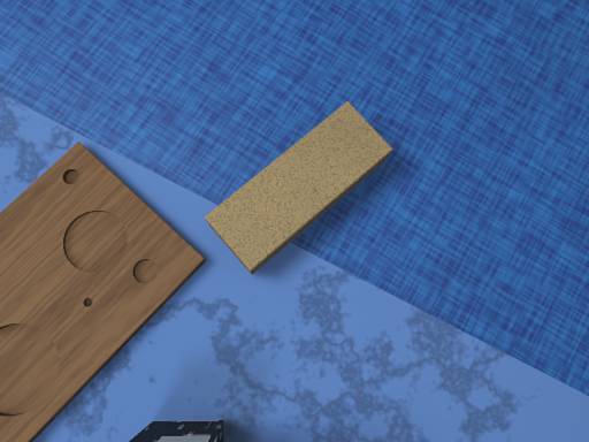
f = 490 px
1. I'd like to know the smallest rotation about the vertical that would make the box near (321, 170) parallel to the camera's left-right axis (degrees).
41 deg
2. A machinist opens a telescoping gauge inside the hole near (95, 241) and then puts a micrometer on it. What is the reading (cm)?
3.9 cm
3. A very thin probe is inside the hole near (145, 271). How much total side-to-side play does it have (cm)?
1.5 cm
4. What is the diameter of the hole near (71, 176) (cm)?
1.0 cm
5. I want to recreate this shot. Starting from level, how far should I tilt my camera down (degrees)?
78 deg
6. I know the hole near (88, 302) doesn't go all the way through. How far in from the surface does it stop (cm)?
0.4 cm
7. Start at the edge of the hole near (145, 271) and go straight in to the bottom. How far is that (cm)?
0.4 cm
